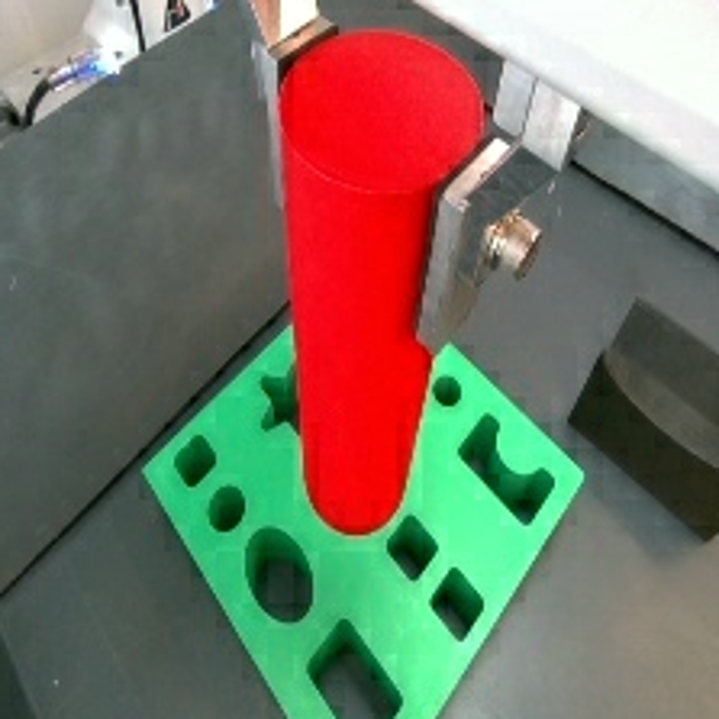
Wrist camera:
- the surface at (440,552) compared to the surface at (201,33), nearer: The surface at (440,552)
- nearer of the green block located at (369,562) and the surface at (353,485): The surface at (353,485)
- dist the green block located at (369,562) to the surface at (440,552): 5cm
